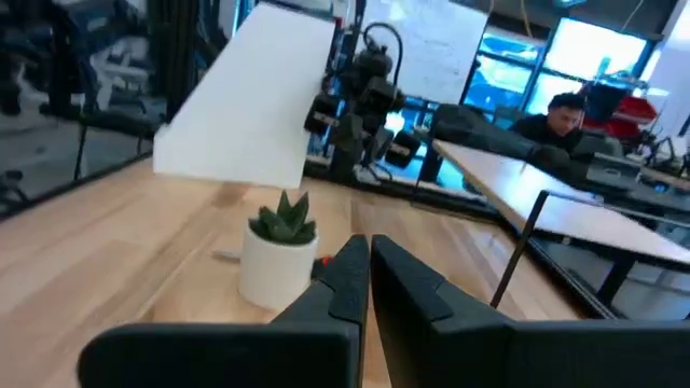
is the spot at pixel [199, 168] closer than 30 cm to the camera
no
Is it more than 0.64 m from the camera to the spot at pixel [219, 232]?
no
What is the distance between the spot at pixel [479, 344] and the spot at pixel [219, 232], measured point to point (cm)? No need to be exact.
~45 cm
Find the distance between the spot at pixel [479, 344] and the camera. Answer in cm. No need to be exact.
~4 cm
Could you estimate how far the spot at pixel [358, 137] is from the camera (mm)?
~524 mm
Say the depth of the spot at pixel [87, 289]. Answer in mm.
~309 mm
